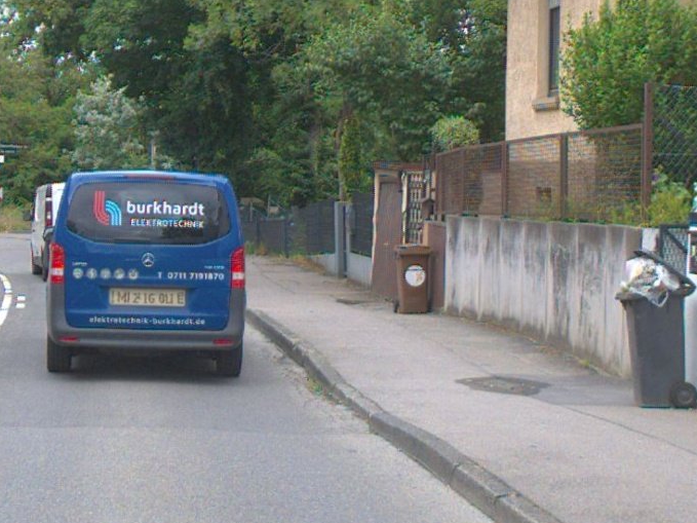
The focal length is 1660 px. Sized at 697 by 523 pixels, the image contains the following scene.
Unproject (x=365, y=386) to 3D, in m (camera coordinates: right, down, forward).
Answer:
(0.14, 1.00, 14.12)

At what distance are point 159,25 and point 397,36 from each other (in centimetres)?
1973

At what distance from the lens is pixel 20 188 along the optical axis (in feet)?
240

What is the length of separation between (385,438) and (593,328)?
16.5 ft

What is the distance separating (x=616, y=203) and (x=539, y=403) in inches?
157

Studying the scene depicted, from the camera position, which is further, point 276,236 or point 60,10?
point 60,10

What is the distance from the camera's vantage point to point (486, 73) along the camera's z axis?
99.8 feet

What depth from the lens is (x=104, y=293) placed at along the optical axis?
1447 cm

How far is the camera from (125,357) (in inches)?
580

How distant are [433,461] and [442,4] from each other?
19698mm

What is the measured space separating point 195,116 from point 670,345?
36188mm

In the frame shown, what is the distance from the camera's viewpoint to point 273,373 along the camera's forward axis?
15.9 m

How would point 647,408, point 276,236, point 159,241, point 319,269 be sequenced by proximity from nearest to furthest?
point 647,408 → point 159,241 → point 319,269 → point 276,236

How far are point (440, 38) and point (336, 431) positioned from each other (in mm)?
18129

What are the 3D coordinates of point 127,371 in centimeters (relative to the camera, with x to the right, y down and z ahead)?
(-208, 99, 1558)

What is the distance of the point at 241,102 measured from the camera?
155 ft

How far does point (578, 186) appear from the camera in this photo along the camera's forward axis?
17.2 meters

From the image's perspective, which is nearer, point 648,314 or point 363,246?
point 648,314

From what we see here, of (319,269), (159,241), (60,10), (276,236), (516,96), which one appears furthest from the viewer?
(60,10)

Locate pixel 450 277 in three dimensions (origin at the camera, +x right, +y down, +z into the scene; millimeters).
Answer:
(1341, 203, 22375)

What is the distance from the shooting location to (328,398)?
1432 centimetres

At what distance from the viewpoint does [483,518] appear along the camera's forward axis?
8.56m

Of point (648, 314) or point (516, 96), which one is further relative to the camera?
point (516, 96)
